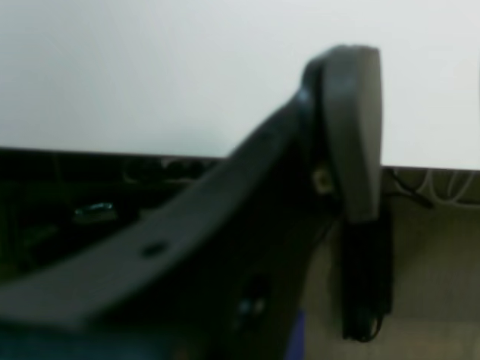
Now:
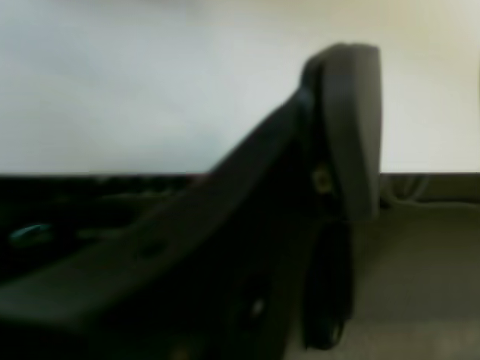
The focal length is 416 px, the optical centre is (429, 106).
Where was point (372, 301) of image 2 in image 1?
[410, 297]
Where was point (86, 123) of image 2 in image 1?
[203, 111]
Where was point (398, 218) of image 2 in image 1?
[440, 218]
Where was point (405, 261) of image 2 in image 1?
[444, 260]
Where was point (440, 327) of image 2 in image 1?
[476, 328]
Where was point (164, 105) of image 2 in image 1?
[275, 97]
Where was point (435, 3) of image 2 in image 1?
out of view
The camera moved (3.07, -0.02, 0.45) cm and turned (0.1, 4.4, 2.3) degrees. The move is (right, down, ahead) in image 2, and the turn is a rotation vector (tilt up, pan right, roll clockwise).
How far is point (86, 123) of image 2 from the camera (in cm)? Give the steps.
Same point in image 1: (203, 111)
Lens distortion: small
Corrected for the turn = (203, 111) rotated by (-0.1, -4.4, -2.3) degrees = (160, 122)
Shift in x = 160 - 86 = 74 px
Pixels from centre = 160 - 429 = -269 px
Depth = (focal length × move right - pixels from centre × move ahead) / shift = (416 × 3.07 - (-269) × 0.45) / 74 = (1277.12 - (-121.05)) / 74 = 1398.17 / 74 = 18.9 cm
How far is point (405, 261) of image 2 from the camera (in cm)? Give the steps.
Same point in image 1: (444, 260)
Lens distortion: small
Corrected for the turn = (444, 260) rotated by (-0.1, -4.4, -2.3) degrees = (418, 261)
Shift in x = 418 - 405 = 13 px
Pixels from centre = 418 - 429 = -11 px
Depth = (focal length × move right - pixels from centre × move ahead) / shift = (416 × 3.07 - (-11) × 0.45) / 13 = (1277.12 - (-4.95)) / 13 = 1282.07 / 13 = 98.6 cm
